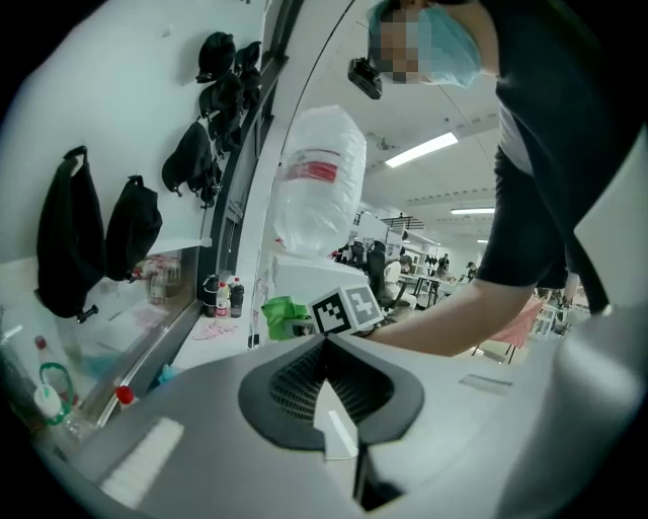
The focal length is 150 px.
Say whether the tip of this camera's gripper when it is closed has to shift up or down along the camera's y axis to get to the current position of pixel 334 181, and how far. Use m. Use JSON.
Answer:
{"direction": "up", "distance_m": 0.264}

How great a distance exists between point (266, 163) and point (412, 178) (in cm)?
302.4

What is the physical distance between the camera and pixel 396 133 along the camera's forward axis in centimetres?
179.3

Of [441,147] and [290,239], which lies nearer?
[290,239]

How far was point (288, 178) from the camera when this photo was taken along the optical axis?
0.400 m

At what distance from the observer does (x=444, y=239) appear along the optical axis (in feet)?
14.563

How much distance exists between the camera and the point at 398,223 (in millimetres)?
4719

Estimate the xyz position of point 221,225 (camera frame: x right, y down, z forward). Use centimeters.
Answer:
(-61.7, -20.0, 80.6)

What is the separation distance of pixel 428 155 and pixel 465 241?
3685mm

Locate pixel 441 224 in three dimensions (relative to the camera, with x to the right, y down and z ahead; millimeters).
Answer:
(4101, -1192, 4454)

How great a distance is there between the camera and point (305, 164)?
1.250 ft

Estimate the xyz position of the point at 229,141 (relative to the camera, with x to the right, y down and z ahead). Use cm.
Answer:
(-52.7, -65.6, 64.4)

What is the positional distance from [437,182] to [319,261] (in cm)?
375.5

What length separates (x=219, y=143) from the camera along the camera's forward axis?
60.5 centimetres

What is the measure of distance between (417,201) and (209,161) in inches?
185.77

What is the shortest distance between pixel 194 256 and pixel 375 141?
2902mm

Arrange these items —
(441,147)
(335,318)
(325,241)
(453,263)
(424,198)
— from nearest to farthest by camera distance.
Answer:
(335,318) → (325,241) → (441,147) → (424,198) → (453,263)

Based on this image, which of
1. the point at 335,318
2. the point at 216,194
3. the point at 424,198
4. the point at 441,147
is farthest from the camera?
the point at 424,198

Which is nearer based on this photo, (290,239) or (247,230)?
(290,239)

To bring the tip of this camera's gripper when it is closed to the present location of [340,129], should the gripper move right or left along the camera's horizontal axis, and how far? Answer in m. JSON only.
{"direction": "right", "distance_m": 0.044}

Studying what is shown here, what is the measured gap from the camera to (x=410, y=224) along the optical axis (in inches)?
183.72

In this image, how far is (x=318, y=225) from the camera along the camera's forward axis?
0.387 meters

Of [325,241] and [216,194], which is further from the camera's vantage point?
[216,194]

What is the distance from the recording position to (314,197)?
37.5cm

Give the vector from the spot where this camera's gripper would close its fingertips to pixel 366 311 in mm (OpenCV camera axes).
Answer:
(49, 18, 87)

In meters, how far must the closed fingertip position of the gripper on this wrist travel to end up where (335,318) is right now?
0.089

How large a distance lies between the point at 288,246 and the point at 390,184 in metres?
3.965
